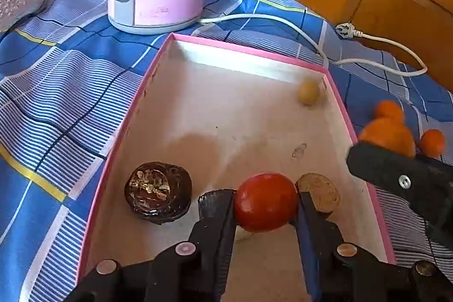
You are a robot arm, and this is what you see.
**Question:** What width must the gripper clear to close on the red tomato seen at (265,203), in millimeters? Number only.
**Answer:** 27

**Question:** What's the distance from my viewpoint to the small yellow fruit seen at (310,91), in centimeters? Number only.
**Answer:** 27.9

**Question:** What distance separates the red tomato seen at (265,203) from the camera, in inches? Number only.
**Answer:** 4.1

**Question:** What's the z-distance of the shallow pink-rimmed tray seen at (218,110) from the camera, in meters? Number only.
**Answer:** 0.242

